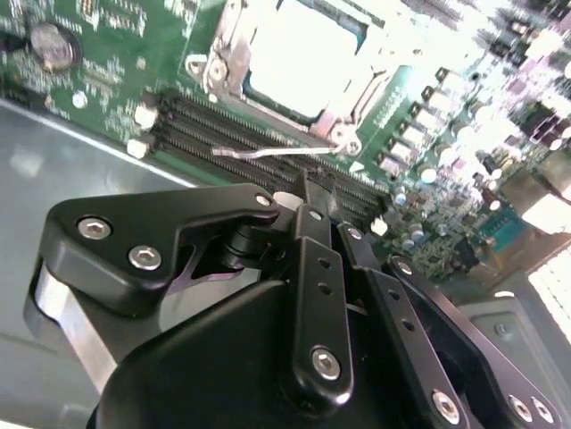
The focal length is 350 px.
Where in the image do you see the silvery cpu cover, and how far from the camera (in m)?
[225, 49], 0.167 m

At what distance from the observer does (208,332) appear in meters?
0.066

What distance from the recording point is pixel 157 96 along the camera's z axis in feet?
0.568

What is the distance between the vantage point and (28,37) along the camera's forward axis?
176 mm

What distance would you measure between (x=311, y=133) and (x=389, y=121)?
4.2 centimetres

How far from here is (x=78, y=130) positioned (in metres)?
0.202

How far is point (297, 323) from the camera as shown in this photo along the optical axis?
0.227 feet

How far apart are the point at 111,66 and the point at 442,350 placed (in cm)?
19.5

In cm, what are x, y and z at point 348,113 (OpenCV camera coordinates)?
(3.3, -5.1, 18.1)

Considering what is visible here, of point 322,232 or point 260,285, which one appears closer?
point 260,285

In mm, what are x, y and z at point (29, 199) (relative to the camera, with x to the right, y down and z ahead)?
(-115, -6, 158)

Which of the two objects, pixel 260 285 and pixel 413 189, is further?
pixel 413 189

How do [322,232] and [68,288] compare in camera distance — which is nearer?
[68,288]

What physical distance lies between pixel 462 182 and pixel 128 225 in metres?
0.191

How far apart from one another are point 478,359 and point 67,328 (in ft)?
0.316

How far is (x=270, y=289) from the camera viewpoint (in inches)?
3.34

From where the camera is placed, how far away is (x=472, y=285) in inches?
8.76

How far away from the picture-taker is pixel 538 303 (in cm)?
18.5
